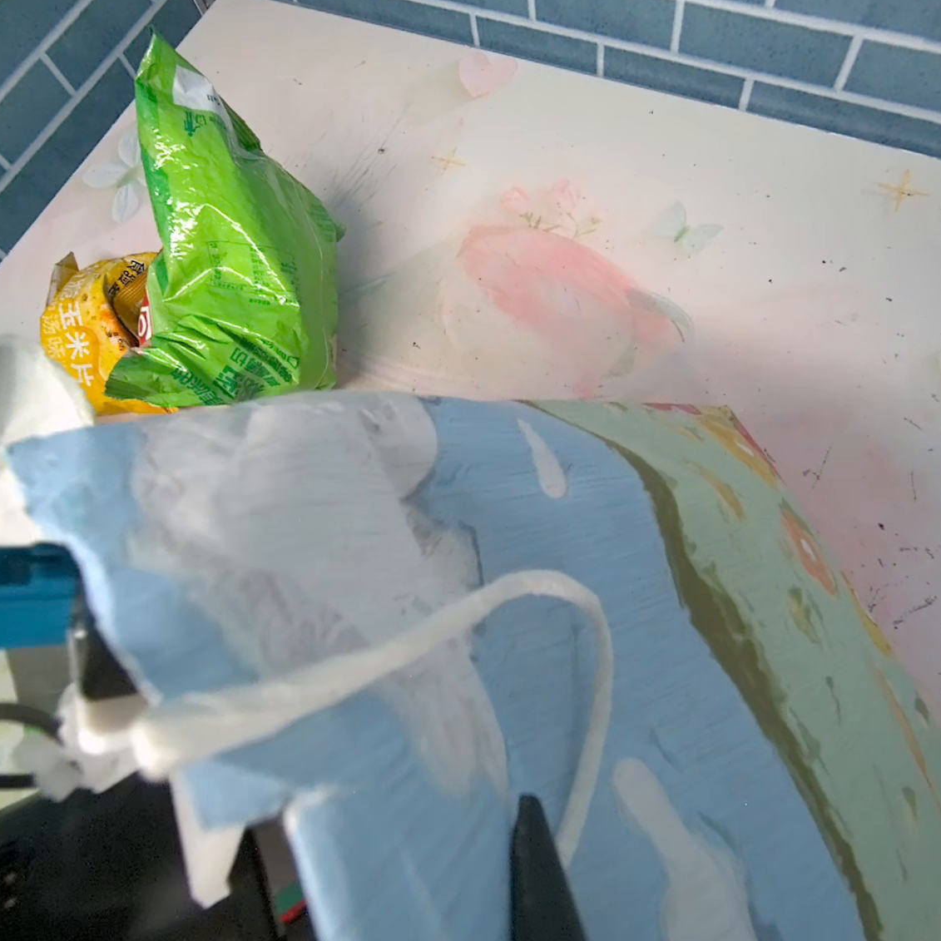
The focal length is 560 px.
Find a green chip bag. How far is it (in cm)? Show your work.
Pixel: (246, 268)
Opposite edges: (156, 220), (338, 239)
Size in pixels = sqrt((338 - 156)^2 + (239 - 220)^2) = 183 px
Real size ≈ 10.7 cm
Depth = focal length * real size / size in pixels = 560 * 10.7 / 183 = 32.7 cm
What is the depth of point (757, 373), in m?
0.36
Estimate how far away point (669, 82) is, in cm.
46.7
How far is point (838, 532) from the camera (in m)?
0.33
